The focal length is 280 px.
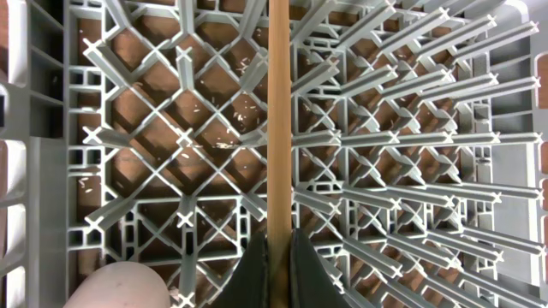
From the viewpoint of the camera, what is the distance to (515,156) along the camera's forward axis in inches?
12.46

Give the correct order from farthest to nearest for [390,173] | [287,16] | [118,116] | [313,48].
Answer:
[390,173] → [313,48] → [118,116] → [287,16]

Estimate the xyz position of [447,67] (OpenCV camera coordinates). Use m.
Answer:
(0.214, -0.104, 0.335)

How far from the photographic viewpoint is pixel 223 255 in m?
0.258

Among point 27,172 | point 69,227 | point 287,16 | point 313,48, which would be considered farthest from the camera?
point 313,48

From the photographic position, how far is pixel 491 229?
342 mm

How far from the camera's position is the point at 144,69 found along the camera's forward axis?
0.250m

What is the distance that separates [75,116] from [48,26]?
2.78 inches

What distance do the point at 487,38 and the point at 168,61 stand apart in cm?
34.9

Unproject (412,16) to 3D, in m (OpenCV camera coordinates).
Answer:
(0.162, -0.157, 0.317)

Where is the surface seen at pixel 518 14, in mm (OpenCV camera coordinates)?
(274, -153, 306)

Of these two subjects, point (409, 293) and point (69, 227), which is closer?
point (69, 227)

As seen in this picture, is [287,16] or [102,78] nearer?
[287,16]

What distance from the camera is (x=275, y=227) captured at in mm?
83

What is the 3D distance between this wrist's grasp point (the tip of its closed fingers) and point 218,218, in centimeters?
17.7

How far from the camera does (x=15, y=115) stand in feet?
0.564

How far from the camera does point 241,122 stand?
27.4cm

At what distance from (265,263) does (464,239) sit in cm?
29.0

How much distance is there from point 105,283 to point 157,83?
6.70 inches

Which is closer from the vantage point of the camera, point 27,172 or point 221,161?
point 27,172

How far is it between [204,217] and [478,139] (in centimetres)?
26.3

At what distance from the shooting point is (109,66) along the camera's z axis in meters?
0.187

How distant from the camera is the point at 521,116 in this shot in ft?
1.051

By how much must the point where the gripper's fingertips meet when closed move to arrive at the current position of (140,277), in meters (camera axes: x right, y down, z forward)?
(-0.097, 0.058, 0.110)

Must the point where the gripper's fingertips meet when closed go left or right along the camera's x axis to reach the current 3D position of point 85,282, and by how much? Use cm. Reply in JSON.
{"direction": "left", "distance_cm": 13.5}

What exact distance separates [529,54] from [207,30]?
347 millimetres

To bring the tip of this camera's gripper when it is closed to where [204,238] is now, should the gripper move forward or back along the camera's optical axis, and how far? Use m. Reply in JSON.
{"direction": "forward", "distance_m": 0.162}
